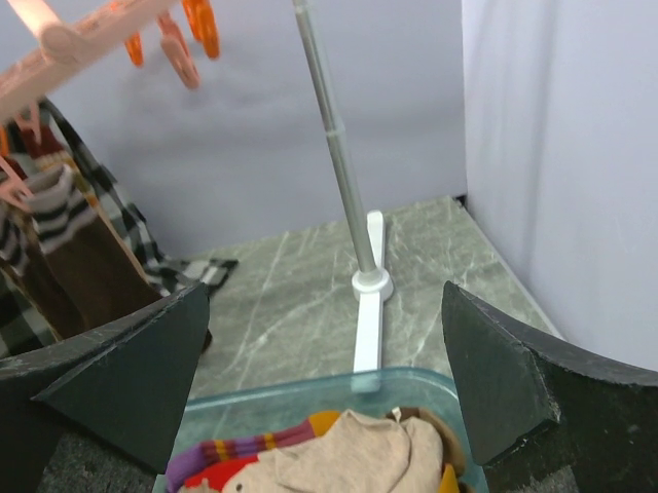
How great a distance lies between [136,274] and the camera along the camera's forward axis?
1.446ft

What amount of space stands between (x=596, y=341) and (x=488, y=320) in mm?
440

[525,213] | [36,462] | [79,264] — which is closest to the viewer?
[36,462]

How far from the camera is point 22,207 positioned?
13.59 inches

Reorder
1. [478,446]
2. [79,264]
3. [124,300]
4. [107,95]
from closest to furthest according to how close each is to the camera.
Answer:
[478,446]
[79,264]
[124,300]
[107,95]

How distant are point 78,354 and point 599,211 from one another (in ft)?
1.483

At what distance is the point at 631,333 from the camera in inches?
15.39

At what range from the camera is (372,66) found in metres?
0.655

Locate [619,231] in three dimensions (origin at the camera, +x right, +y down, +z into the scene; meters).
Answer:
(0.268, -0.012, 0.379)

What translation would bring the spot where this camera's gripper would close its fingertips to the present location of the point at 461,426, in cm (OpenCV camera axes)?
(12.0, 14.9, 21.9)

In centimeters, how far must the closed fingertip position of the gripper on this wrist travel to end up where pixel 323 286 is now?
49.9

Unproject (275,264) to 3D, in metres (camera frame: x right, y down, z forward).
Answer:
(-0.109, 0.036, 0.719)

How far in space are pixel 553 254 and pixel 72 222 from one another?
1.779 ft

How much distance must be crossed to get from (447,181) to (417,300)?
30.2 cm

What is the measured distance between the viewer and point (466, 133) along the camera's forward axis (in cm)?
73.0

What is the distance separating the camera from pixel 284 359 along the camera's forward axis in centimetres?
53.9

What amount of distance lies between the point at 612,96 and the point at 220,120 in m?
0.552

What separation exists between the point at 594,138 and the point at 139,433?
437 millimetres

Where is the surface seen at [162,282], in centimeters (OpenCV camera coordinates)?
(-30.8, 6.8, 71.5)

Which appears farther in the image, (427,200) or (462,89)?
(427,200)

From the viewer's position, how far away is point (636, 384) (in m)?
0.056

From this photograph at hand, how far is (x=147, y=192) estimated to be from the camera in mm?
732

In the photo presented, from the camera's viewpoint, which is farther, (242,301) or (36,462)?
(242,301)

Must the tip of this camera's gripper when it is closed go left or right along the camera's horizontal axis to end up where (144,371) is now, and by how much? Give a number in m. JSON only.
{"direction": "left", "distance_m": 0.043}

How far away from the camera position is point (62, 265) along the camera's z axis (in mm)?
375

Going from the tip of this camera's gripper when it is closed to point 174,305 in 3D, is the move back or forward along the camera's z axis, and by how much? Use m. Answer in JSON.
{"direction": "back", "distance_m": 0.029}

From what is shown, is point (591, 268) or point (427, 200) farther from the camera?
point (427, 200)
